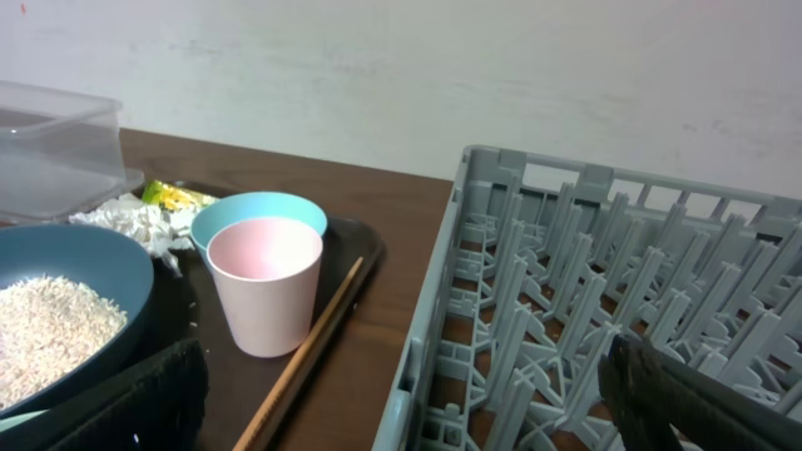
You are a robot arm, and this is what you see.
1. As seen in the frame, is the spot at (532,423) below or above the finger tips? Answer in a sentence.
The spot at (532,423) appears below the finger tips in the frame.
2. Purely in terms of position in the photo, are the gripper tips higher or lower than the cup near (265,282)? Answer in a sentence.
The gripper tips are lower in the photo.
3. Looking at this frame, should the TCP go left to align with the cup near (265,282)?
yes
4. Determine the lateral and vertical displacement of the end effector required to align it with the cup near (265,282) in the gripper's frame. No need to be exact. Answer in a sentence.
To center the cup near (265,282) on the tool axis, the gripper moves 8 centimeters to the left and 6 centimeters down.
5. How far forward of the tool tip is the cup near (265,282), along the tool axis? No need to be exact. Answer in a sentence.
Only counting the approach direction, the cup near (265,282) is forward of the fingertip plane by 13 centimeters.
